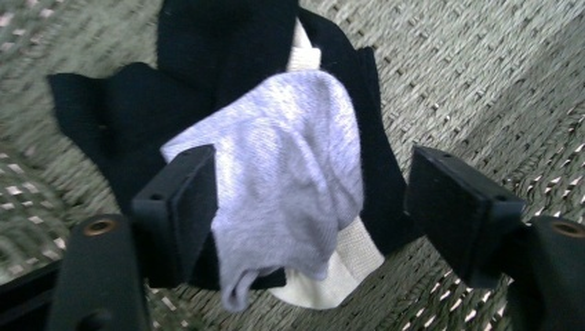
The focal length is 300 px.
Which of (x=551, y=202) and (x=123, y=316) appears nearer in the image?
(x=123, y=316)

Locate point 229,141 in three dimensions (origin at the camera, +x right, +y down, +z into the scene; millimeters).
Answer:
(-27, -10, 128)

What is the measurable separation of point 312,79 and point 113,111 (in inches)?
3.55

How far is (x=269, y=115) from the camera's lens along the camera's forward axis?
12.5 centimetres

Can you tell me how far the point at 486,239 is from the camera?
2.78 inches

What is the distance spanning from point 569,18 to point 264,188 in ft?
0.685

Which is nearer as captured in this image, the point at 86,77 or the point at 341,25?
the point at 86,77

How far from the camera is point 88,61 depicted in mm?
165

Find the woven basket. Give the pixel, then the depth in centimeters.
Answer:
(483,62), 17.7 centimeters

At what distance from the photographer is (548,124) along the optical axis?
18.0cm

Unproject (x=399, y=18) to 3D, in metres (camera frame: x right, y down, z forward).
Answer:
(0.062, -0.086, 0.173)

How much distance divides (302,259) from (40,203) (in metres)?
0.130

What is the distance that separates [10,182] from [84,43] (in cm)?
8.2

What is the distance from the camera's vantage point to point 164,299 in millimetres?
162

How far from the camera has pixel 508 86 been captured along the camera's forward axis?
178 millimetres

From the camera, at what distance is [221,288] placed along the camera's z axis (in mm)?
137

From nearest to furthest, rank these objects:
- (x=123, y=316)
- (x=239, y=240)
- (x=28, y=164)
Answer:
(x=123, y=316), (x=239, y=240), (x=28, y=164)

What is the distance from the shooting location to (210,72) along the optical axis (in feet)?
0.480
